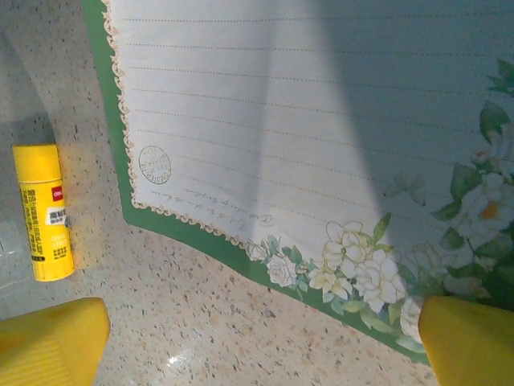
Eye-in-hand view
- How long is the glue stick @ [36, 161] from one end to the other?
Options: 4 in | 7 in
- 4 in
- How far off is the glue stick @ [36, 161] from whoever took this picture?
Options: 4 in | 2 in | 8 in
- 8 in
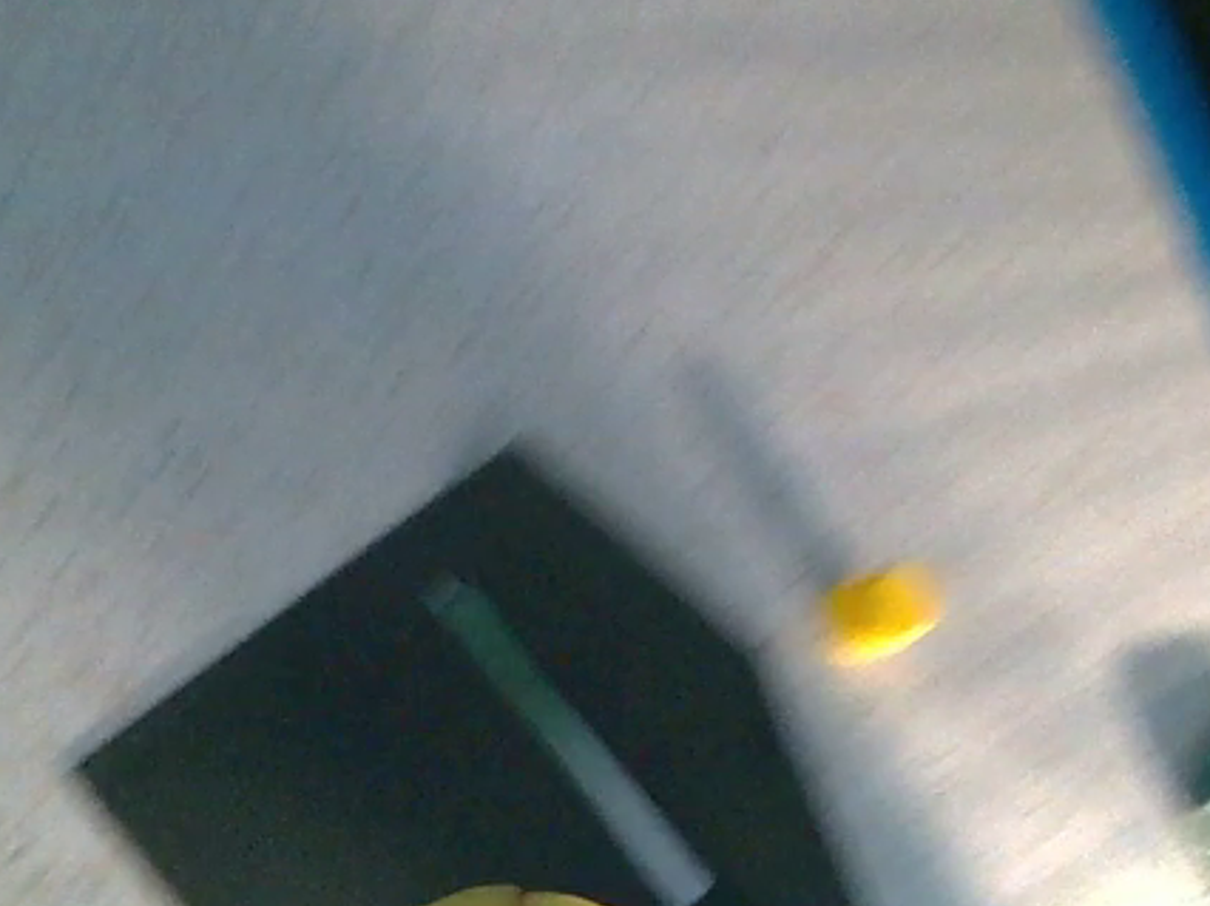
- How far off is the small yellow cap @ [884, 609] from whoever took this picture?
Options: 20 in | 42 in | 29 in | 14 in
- 14 in
